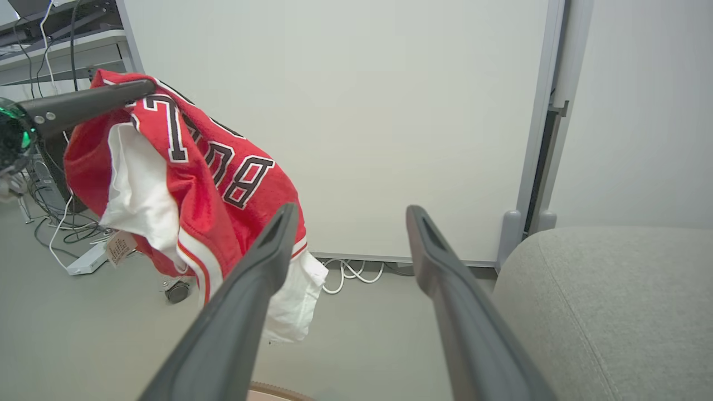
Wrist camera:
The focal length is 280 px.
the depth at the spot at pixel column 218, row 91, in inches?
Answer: 27.9 in or so.
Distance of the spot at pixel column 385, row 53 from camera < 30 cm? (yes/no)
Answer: No.
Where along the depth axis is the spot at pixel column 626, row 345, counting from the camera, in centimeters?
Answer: Close to 23.3 cm.
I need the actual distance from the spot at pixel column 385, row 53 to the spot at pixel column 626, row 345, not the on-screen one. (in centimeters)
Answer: 60.8 cm or so.
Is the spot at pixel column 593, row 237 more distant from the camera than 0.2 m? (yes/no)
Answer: Yes.
